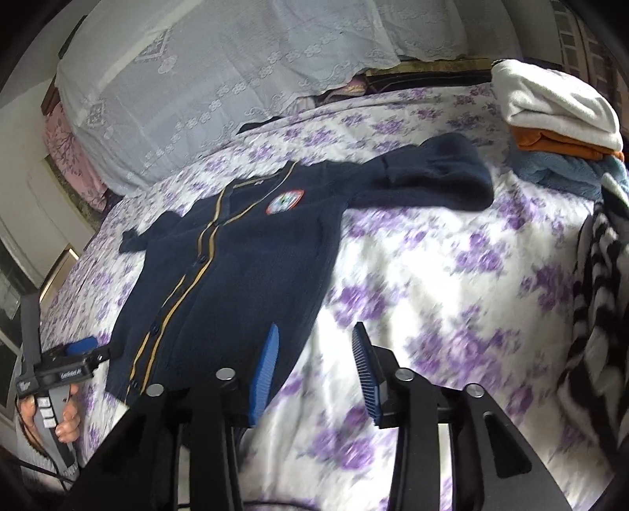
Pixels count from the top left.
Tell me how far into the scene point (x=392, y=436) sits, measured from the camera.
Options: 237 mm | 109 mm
109 mm
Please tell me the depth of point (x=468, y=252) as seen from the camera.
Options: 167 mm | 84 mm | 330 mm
167 mm
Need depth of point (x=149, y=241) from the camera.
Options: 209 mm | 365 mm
365 mm
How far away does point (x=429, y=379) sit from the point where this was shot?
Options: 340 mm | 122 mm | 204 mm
122 mm
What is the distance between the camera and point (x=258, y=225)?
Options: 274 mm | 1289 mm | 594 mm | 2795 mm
274 mm
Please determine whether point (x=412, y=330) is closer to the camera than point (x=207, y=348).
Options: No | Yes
Yes
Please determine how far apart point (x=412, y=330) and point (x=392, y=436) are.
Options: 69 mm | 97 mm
69 mm
